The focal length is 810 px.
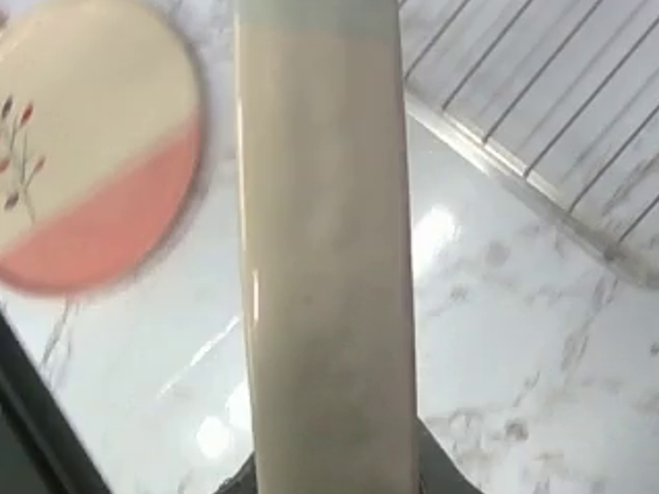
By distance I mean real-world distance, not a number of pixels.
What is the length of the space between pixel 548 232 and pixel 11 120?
389 mm

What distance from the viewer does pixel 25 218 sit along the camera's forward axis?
1.882 feet

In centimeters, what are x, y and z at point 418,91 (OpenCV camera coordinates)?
(5.2, -8.9, 47.9)

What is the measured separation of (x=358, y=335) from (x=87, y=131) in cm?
52.1

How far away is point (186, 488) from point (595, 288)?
27.1cm

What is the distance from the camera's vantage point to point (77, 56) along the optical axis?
22.88 inches

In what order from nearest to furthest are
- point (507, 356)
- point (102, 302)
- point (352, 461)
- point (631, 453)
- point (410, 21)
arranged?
point (352, 461), point (631, 453), point (507, 356), point (410, 21), point (102, 302)

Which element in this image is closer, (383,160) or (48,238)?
(383,160)

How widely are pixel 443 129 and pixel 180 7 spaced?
205mm

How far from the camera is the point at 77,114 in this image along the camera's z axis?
57.2 cm

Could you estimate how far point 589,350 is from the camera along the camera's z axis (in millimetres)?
416

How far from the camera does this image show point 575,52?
44.7cm

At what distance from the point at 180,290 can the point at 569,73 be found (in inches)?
10.49

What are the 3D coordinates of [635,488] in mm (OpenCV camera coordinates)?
(156, 123, 395)

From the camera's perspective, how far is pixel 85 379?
1.755 feet

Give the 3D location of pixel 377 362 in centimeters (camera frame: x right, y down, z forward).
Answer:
(0.5, 1.2, 8.2)

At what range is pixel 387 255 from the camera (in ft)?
0.27

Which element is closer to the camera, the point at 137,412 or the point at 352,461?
the point at 352,461

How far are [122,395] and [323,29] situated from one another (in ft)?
1.55

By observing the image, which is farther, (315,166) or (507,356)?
(507,356)

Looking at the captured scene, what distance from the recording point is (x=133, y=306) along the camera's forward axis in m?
0.53

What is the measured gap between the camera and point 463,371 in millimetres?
440

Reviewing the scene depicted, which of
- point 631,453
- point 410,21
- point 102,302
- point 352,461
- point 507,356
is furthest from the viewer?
point 102,302
